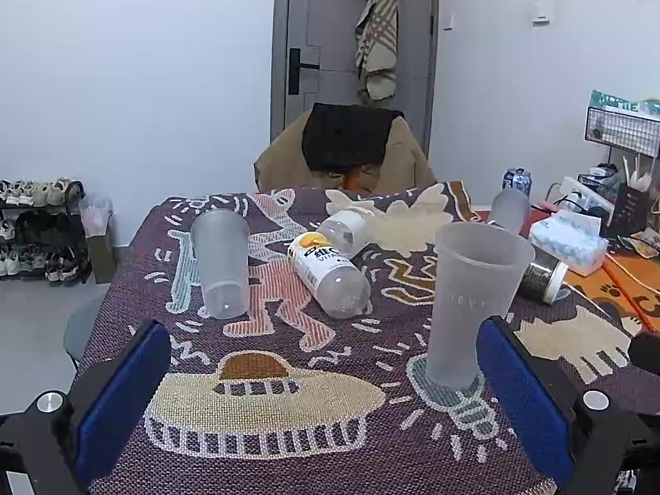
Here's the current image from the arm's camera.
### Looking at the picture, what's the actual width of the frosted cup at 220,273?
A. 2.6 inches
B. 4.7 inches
A

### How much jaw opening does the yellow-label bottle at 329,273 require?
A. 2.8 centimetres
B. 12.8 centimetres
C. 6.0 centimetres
C

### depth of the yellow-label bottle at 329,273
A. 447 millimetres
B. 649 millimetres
A

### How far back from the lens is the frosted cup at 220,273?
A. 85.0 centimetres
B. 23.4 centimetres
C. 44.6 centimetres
C

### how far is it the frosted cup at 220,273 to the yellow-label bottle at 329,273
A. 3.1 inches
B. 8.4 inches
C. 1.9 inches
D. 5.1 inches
D

